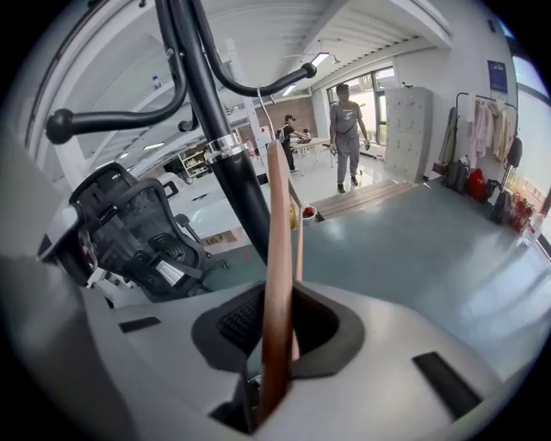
Prompt: Estimate how far from the lens the point at <301, 114> is. No need to be exact.
Response: about 4.8 m

Prompt: Depth to the point at <218, 209>, please. No need to be exact.
Response: about 1.5 m

Prompt: Find the distance between the point at <241, 248> and the camera. No need to be exact.
Response: about 1.4 m

Prompt: Estimate the distance from the camera to the point at <357, 177>. No need to be exact.
Response: about 2.5 m

